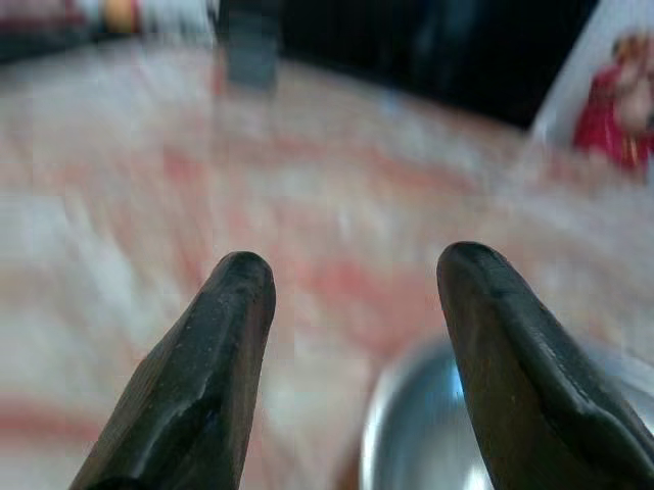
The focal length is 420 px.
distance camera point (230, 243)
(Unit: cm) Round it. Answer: 26 centimeters
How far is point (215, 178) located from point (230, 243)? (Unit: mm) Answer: 83 millimeters
